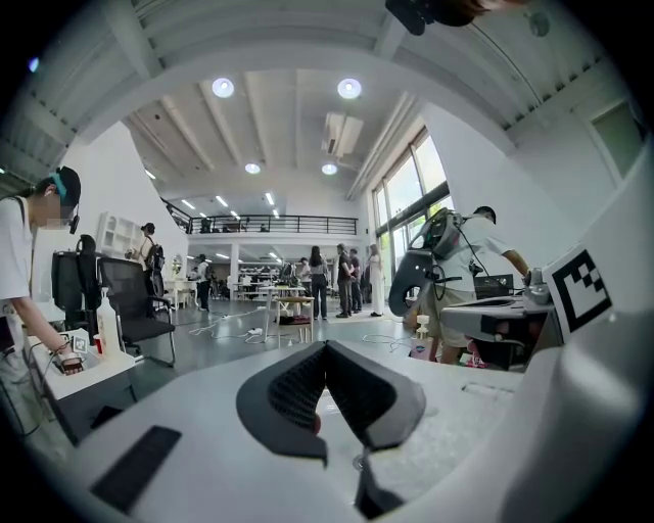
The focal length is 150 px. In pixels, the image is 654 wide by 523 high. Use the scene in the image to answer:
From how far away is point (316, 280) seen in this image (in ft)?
11.24

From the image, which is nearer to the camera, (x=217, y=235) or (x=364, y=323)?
(x=364, y=323)

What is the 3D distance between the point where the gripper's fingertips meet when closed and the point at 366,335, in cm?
245.5

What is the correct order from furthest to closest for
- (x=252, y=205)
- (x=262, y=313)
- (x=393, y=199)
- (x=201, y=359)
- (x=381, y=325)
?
(x=252, y=205) → (x=393, y=199) → (x=262, y=313) → (x=381, y=325) → (x=201, y=359)

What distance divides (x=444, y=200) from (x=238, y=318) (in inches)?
198.51

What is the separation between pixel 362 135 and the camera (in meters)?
4.06

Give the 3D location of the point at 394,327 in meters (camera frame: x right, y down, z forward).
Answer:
(1.226, 1.141, 2.514)

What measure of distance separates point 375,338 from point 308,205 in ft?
18.77

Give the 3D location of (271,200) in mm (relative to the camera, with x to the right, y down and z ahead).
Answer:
(-2380, -2739, 6260)

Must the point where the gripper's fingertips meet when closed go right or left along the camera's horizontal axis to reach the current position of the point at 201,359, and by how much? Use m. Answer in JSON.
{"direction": "left", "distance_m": 1.329}

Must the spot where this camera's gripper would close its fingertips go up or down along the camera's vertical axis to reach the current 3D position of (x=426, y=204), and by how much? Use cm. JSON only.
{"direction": "up", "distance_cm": 139.4}

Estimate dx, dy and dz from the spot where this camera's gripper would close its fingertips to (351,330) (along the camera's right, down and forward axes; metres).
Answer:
(0.418, 1.094, 2.398)

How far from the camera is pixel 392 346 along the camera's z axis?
5.762ft

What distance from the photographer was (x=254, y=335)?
2.10 metres

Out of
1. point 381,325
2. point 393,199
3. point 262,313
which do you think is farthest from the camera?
point 393,199

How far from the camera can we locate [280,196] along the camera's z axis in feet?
20.26

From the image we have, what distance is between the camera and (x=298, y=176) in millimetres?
6209

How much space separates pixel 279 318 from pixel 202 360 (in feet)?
3.24

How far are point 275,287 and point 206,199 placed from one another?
688.0cm

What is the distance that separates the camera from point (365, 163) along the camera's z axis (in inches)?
175.40

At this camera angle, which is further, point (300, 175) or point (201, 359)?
point (300, 175)

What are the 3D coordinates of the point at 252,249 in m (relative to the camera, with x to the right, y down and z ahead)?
(-3.083, -0.582, 6.163)

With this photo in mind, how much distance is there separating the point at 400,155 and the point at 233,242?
6511 millimetres

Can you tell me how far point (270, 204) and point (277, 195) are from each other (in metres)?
0.52

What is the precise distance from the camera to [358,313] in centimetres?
376.9

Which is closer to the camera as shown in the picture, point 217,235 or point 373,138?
point 373,138

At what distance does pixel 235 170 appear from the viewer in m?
5.74
